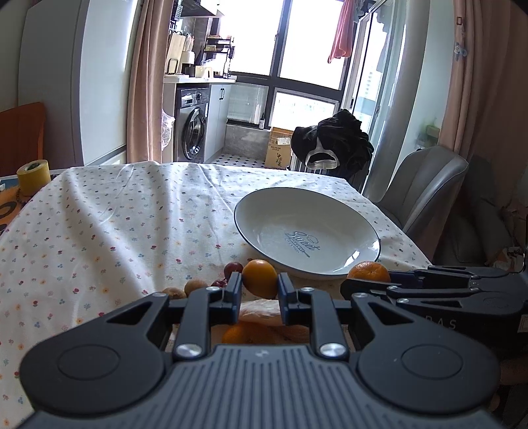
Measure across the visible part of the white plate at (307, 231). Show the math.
Actual size ≈ 19.8 cm
Edges: (235, 207), (376, 259)
Size in pixels = √((376 - 235)² + (259 - 207)²) = 150 px
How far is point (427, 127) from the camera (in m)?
1.066
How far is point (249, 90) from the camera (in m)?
2.592
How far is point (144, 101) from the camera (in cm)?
101.6
